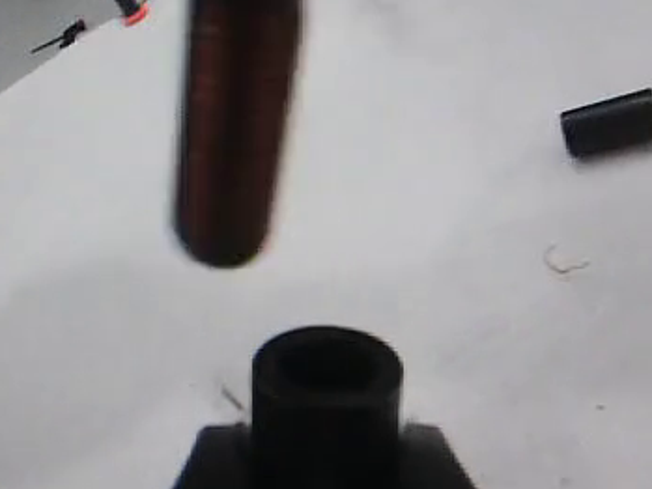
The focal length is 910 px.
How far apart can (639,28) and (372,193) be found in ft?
0.422

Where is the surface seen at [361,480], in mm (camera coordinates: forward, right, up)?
(102, 4, -26)

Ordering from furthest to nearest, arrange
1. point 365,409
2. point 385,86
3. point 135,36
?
point 135,36
point 385,86
point 365,409

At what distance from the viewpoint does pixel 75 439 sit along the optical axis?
0.371m

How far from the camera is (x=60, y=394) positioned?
1.291 feet

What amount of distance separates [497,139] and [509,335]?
3.94 inches

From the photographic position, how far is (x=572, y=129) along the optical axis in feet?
1.096

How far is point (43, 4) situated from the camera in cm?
276.6

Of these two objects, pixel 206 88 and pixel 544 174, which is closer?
pixel 206 88

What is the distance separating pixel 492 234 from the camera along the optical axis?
34.1 cm

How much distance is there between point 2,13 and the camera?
287.8 cm

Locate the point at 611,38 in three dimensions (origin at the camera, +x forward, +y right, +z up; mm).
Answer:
(383, 119, 86)

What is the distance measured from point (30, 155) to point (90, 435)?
0.246m

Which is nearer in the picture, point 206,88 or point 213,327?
point 206,88

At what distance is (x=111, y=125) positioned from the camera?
53.6 centimetres

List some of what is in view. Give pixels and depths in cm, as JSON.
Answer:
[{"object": "sleeve", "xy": [327, 398], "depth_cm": 10.0}]

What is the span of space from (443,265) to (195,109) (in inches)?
10.71

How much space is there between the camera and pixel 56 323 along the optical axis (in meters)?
0.430
